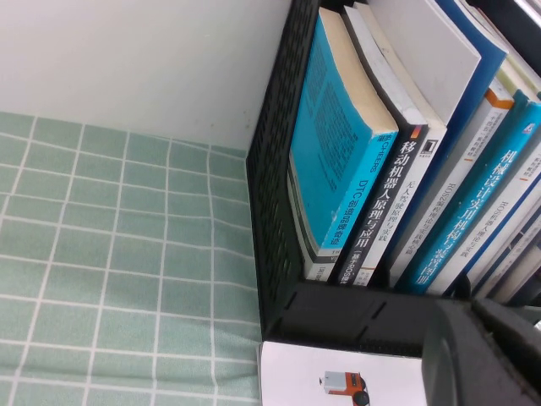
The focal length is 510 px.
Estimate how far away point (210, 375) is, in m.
0.454
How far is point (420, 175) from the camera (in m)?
0.357
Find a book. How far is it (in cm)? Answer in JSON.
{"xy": [344, 134], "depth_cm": 35.4}
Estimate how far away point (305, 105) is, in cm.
45.9
